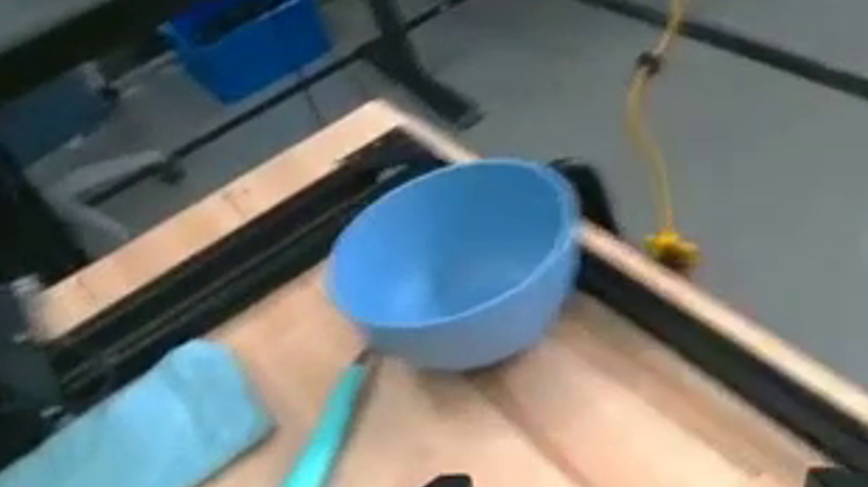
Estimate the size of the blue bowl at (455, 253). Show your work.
True size ≈ 15.0 cm
Edges: (331, 264), (578, 264)
Apparent size = 578 − 331 = 247 px
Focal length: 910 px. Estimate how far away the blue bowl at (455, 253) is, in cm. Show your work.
Depth = focal length × true size / apparent size = 910 × 15.0 / 247 = 55.3 cm
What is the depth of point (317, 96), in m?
2.877
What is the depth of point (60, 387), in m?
0.619
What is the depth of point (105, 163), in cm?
277.0
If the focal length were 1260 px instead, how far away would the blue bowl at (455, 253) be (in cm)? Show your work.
Depth = focal length × true size / apparent size = 1260 × 15.0 / 247 = 76.5 cm
